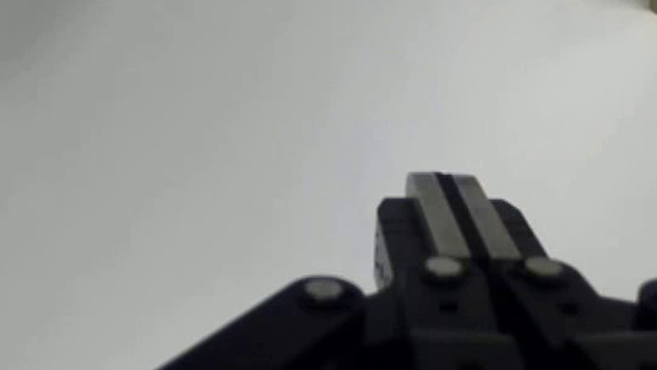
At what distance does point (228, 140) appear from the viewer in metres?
0.250

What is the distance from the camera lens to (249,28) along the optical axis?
9.37 inches

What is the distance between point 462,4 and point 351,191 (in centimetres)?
6.8

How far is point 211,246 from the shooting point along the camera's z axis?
263 millimetres

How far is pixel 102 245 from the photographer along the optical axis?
0.828 feet

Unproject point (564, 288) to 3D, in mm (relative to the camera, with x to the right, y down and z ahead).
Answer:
(34, 15, 127)

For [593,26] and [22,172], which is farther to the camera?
[593,26]

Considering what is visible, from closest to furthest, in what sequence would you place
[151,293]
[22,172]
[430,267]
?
[430,267] < [22,172] < [151,293]

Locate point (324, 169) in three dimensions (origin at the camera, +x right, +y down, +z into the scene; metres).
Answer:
(-0.002, -0.005, 0.263)

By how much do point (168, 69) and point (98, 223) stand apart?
5.2 cm

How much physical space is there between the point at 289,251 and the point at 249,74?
6.2 centimetres

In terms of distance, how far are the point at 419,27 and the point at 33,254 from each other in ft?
0.441

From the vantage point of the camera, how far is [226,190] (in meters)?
0.256

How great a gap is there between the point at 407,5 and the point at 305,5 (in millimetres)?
31

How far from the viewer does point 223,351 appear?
0.108 meters

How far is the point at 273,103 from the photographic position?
9.83 inches

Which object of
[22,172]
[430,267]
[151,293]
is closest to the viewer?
[430,267]

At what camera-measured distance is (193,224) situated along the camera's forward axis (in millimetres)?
258

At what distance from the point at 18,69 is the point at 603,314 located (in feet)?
0.551

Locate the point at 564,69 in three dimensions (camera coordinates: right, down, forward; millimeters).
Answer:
(76, -38, 273)

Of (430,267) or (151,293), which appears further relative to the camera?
(151,293)

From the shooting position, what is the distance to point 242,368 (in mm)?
104
